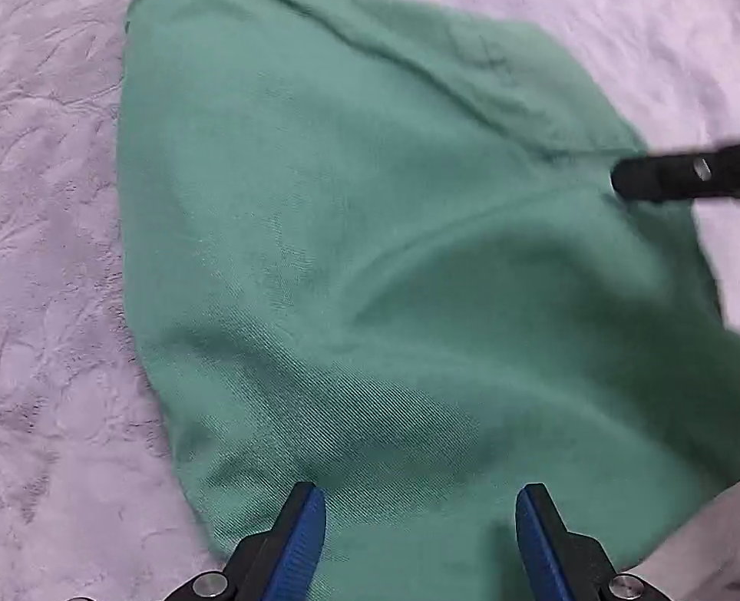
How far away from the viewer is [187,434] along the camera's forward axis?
0.130 meters

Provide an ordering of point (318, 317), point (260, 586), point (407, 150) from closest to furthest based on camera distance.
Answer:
point (260, 586)
point (318, 317)
point (407, 150)

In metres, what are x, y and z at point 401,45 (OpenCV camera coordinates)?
(0.012, -0.124, 0.207)

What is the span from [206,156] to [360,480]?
4.77 inches

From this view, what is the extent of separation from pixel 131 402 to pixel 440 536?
0.124 m

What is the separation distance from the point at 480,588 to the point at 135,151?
193 mm

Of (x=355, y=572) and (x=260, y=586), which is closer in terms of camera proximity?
(x=260, y=586)

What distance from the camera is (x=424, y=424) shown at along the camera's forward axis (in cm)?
13.6

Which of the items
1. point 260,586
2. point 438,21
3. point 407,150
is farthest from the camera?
point 438,21

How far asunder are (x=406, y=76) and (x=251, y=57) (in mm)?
70

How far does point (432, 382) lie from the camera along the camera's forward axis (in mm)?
138

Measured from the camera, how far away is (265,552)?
84mm

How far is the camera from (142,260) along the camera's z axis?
5.98 inches

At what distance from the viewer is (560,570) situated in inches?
2.95

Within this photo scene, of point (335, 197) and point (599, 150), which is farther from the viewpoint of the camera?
point (599, 150)

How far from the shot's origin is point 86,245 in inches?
7.33

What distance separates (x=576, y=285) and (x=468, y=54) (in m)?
0.130

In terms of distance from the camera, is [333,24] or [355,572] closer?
[355,572]

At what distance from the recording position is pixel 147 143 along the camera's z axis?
15.9 centimetres

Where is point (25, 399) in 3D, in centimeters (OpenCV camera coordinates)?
(-14.3, 3.3, 15.5)

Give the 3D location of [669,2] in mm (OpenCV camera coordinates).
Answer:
(403, -453, 485)

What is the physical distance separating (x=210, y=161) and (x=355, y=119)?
5.9 cm

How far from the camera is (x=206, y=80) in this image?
16.7cm
